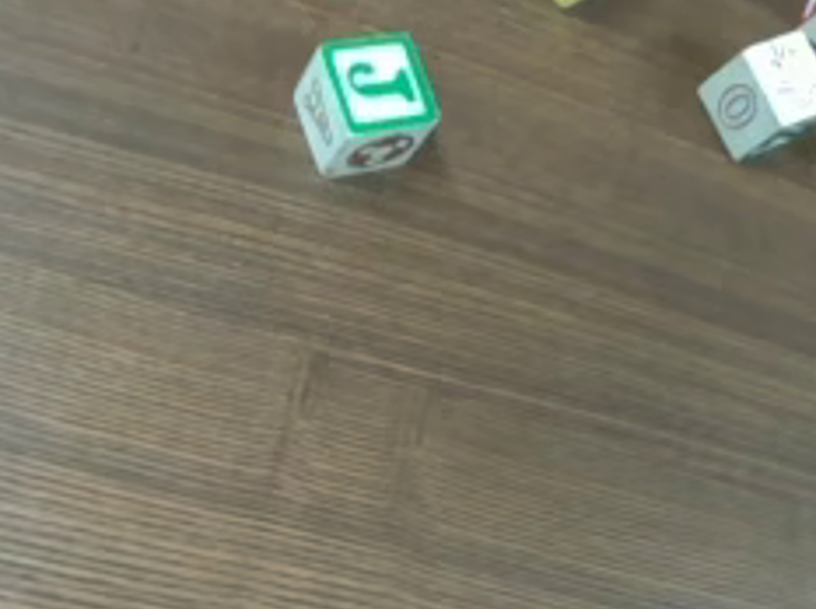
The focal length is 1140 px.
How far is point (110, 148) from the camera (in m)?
0.323
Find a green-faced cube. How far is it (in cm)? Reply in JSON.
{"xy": [365, 103], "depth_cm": 32.3}
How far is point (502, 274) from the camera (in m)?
0.358
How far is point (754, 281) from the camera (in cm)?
39.3
